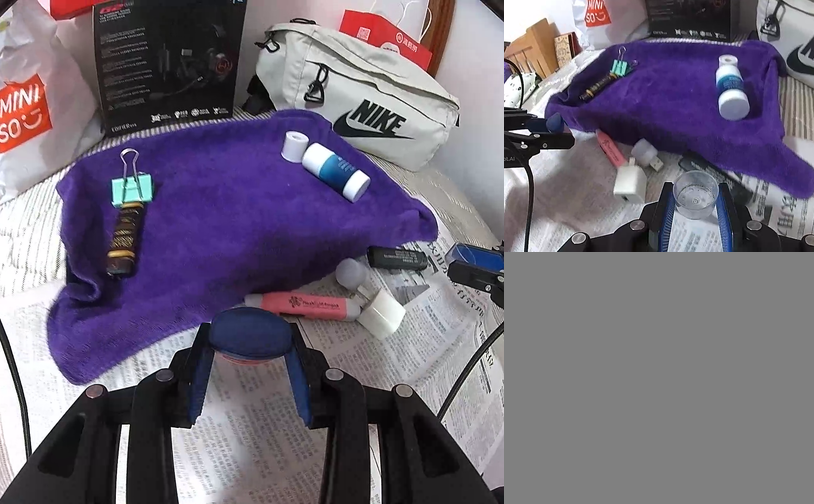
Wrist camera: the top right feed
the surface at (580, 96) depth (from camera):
32.7 centimeters
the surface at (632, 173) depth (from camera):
17.7 centimeters
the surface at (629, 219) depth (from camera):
17.0 centimeters
